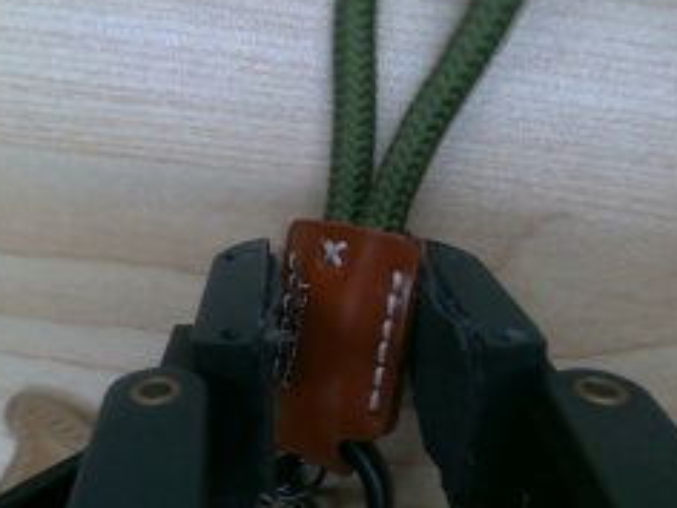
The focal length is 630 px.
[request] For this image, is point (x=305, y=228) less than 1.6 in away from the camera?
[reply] No.
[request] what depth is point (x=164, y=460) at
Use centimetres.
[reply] 5.8
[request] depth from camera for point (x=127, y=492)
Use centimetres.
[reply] 5.4
